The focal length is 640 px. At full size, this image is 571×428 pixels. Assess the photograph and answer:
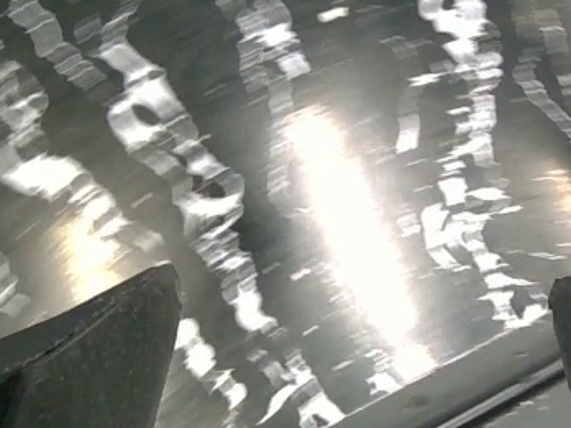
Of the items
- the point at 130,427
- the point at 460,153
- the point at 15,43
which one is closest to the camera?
the point at 130,427

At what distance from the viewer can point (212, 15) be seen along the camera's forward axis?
0.32 metres

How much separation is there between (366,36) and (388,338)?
0.16m

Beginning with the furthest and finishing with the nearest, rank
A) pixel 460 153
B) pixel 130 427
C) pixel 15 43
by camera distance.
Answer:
1. pixel 460 153
2. pixel 15 43
3. pixel 130 427

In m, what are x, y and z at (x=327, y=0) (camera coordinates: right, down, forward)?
(0.021, -0.107, 0.320)

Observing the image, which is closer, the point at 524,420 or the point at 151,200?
the point at 151,200

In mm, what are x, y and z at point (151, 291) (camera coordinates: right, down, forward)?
(-26, 15, 133)

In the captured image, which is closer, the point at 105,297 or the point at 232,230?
the point at 105,297

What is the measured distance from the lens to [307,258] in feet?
1.08

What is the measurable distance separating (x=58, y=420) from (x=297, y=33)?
257 millimetres

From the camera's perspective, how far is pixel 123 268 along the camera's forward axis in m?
0.32

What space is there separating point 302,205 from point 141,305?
20.5 cm

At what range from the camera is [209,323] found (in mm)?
327

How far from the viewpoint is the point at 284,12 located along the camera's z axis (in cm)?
31.8

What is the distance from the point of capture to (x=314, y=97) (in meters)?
0.32

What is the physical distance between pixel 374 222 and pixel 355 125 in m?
0.05

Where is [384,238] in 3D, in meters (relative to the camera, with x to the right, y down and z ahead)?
(0.053, 0.013, 0.334)

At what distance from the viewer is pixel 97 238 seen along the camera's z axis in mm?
318

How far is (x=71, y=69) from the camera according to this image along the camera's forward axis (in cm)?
31.0

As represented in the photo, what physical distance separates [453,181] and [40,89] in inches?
8.15

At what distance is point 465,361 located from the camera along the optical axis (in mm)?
348

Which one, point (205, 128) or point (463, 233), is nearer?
point (205, 128)
